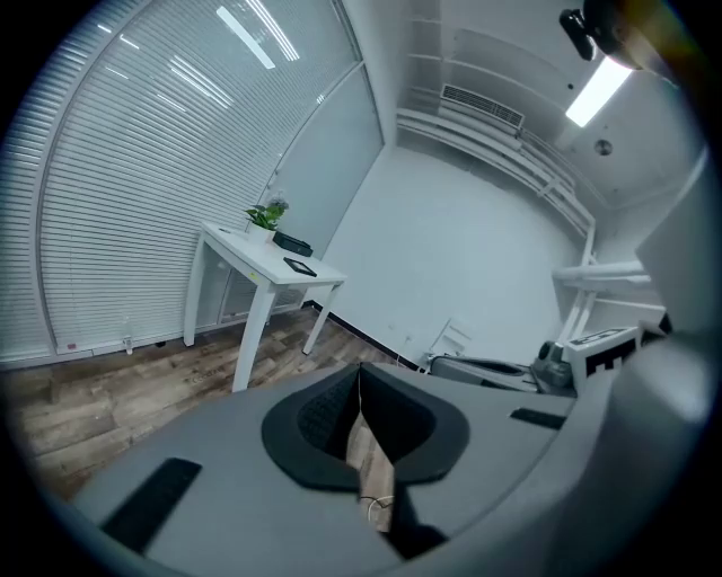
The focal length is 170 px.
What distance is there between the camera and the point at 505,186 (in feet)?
5.23

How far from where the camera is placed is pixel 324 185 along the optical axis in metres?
1.33

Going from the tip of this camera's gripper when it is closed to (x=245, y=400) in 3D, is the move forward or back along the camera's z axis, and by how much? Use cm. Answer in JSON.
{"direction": "back", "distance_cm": 5.4}

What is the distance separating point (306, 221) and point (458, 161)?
2.05 m

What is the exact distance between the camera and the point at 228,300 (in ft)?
3.32

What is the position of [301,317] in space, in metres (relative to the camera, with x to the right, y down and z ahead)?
(-0.659, 0.373, 1.877)

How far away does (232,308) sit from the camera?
1.08 metres

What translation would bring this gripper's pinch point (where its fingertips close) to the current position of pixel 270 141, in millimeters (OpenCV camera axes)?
(-506, -860, 607)

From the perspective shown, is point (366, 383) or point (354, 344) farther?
point (354, 344)

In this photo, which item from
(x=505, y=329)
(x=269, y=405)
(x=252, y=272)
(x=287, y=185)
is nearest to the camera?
(x=269, y=405)

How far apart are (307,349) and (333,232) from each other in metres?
1.30

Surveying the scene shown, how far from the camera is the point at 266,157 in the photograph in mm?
766

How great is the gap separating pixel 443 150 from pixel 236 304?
285.7 cm

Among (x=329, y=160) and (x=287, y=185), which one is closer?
(x=287, y=185)

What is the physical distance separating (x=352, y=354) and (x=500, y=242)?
2.14 m

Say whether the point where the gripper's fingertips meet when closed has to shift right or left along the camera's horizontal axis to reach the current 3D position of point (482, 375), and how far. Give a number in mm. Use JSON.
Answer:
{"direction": "right", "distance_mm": 80}

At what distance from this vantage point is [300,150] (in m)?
0.93

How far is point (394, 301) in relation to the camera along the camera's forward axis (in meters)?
1.95

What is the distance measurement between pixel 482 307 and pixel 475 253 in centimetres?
63.9

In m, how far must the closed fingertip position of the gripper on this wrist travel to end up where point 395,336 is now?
1.99

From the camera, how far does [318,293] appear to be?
7.212 feet

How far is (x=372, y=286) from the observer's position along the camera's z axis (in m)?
1.99

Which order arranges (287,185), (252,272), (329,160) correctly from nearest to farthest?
1. (252,272)
2. (287,185)
3. (329,160)

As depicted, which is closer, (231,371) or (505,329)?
(231,371)

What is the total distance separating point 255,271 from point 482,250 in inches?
85.59

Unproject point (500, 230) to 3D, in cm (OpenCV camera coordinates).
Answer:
(170.1, -65.8, 165.2)

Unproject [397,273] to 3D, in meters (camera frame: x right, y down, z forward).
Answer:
(0.442, -0.134, 1.922)
